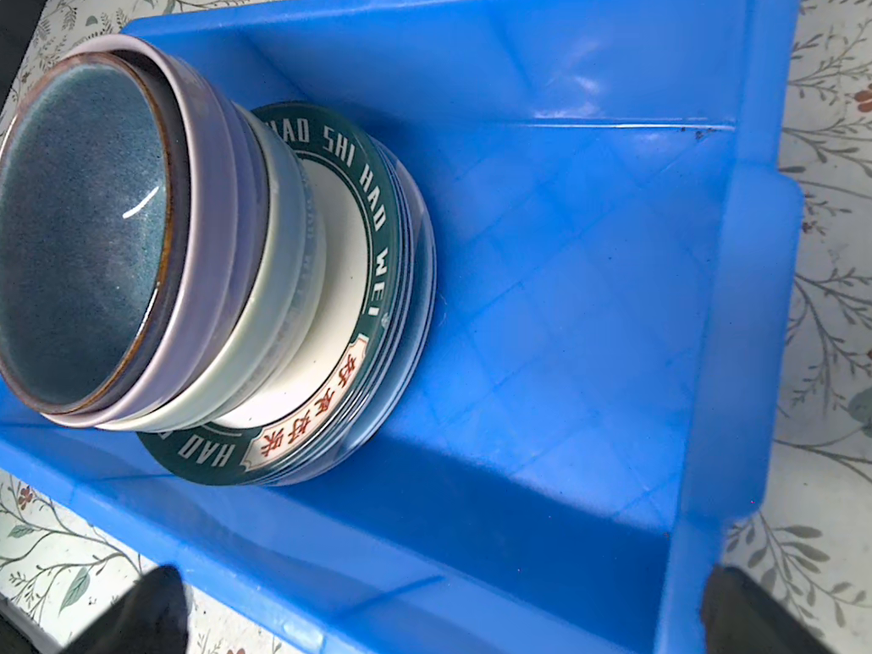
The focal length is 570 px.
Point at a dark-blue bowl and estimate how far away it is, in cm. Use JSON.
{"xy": [85, 217], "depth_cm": 29.4}
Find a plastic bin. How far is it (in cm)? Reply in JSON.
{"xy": [486, 567], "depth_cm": 25.6}
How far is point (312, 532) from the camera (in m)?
0.269
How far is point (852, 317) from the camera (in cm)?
22.4
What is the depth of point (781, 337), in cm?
15.0
